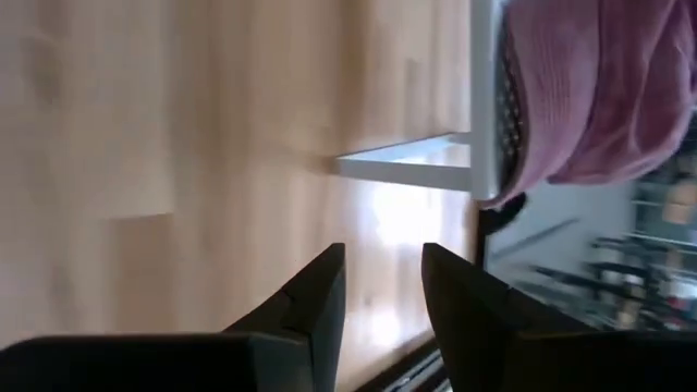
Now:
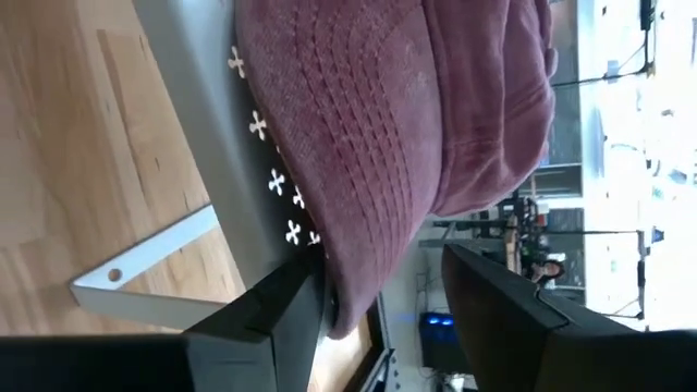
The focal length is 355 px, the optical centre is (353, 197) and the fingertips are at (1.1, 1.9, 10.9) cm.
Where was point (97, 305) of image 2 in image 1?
[356, 171]
